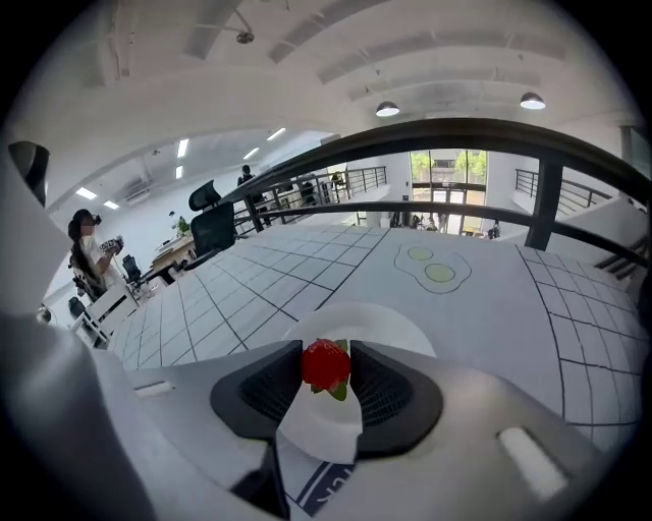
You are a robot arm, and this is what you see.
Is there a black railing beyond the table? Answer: Yes, a black railing runs behind the table.
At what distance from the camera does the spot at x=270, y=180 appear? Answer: 69 centimetres
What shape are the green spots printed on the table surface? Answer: They are rounded ovals.
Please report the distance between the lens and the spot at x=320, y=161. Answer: 48 centimetres
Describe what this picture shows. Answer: A gripper with black fingers holds a red strawberry above a white plate on a table with a grid pattern, with a railing, office chairs and a person in the bright room beyond.
